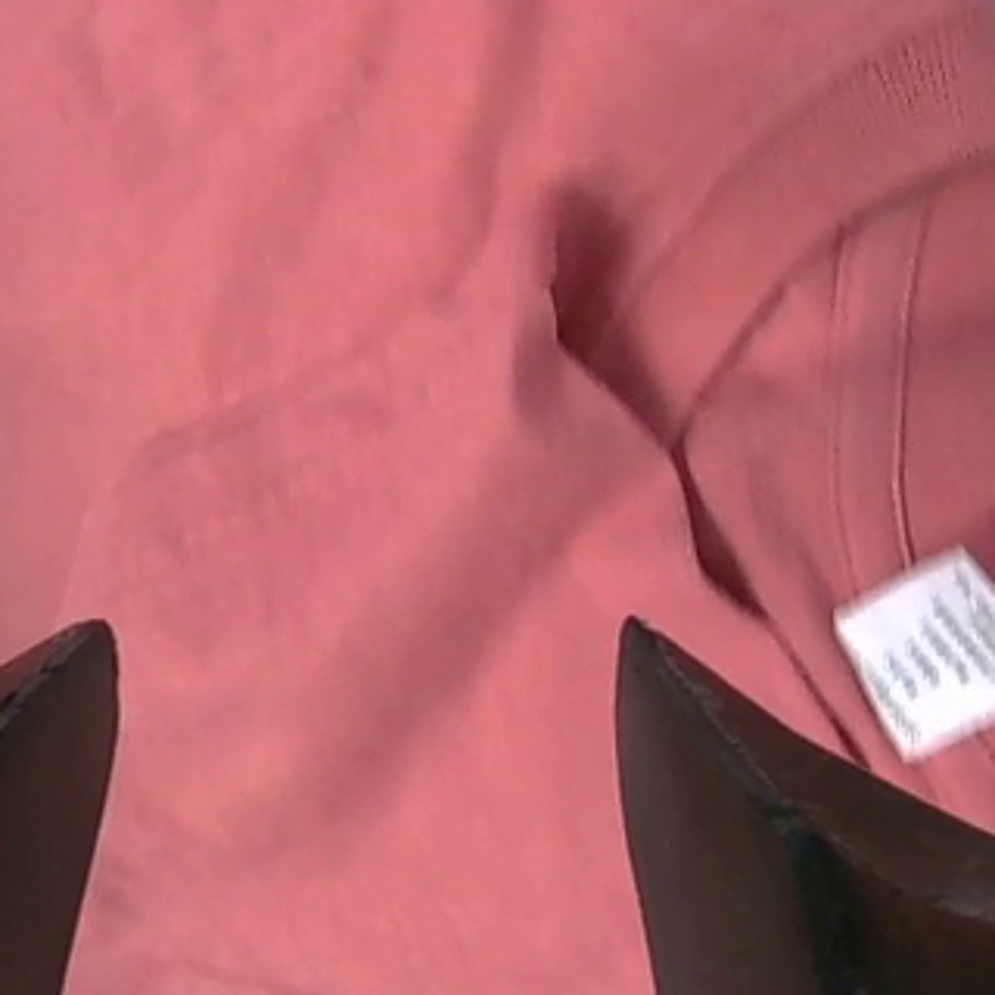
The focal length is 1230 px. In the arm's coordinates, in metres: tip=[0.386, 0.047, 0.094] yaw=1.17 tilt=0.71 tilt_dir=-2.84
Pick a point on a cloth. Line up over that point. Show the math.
Cloth: pixel (349, 228)
Where the gripper would land: (604, 464)
Gap right in the image ≈ -0.051 m
Gap up in the image ≈ 0.038 m
Image right, in the arm's axes = (cos(yaw), sin(yaw)) = (cos(1.17), sin(1.17)) = (0.390, 0.921)
Image up, in the arm's axes = (-sin(yaw), cos(yaw)) = (-0.921, 0.390)
Move = gap right × image right + gap up × image up = -0.051 × (0.390, 0.921) + 0.038 × (-0.921, 0.390) = (-0.055, -0.032) m
Goal = tip + move = (0.386, 0.047) + (-0.055, -0.032) = (0.331, 0.015) m
Distance to move = √((-0.055)² + (-0.032)²) = 0.064 m
Lined up before the move (within 0.02 m)? 0.064 ≥ 0.02, so no
